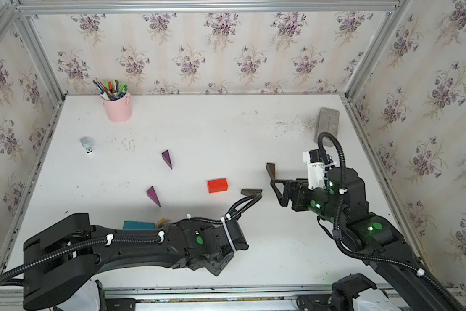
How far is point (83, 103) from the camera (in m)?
1.200
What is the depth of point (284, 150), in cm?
110.3
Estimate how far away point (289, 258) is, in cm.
83.7
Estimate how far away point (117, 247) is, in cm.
46.6
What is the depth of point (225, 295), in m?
0.775
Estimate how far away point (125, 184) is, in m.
0.970
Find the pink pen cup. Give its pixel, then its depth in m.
(117, 110), 1.082 m
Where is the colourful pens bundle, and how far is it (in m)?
(114, 90), 1.082 m
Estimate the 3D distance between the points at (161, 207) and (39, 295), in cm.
52.1
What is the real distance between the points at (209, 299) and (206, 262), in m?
0.260
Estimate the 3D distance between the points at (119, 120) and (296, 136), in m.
0.648
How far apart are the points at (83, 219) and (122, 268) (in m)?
0.106
